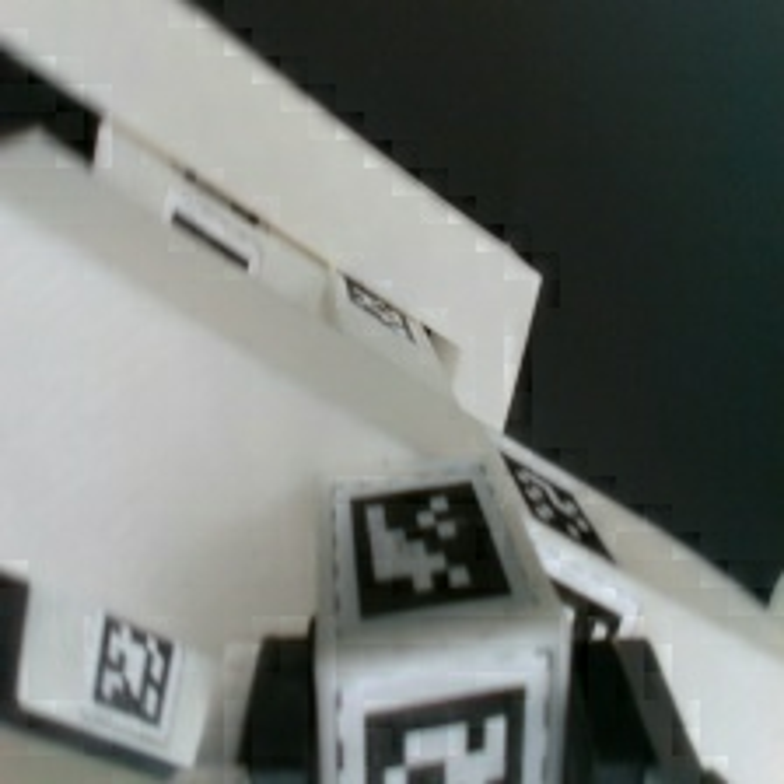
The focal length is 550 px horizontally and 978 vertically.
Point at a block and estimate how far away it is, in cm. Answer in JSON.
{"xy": [442, 638], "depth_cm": 6.4}
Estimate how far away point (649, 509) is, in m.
0.230
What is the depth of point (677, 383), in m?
0.224
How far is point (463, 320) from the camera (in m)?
0.173
